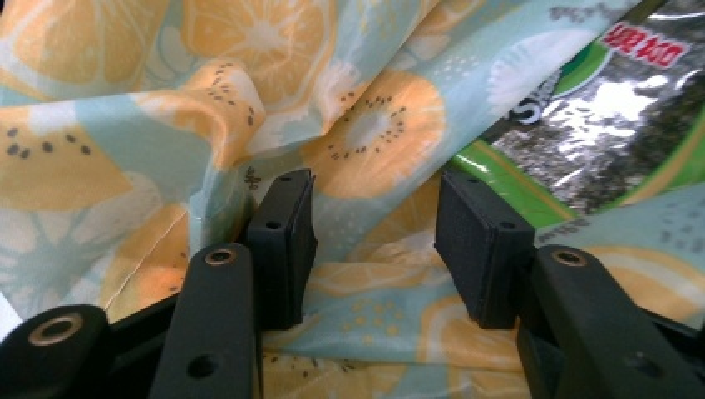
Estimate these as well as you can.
Question: Give me the depth of the surface at (x=677, y=87).
A) 0.099m
B) 0.216m
C) 0.046m
D) 0.470m
Answer: A

Question: How far into the scene is the surface at (x=493, y=326), counting from the camera?
A) 0.113m
B) 0.075m
Answer: B

Question: depth of the surface at (x=266, y=215)
A) 0.079m
B) 0.136m
Answer: A

Question: Estimate the distance from the camera to the surface at (x=29, y=228).
A) 0.043m
B) 0.077m
Answer: B

Question: Not the pixel distance, the real one: how far is the surface at (x=29, y=228) from the surface at (x=677, y=87)?
A) 0.165m
B) 0.264m
Answer: A

Question: what depth is the surface at (x=170, y=203) at
A) 0.083m
B) 0.040m
Answer: A

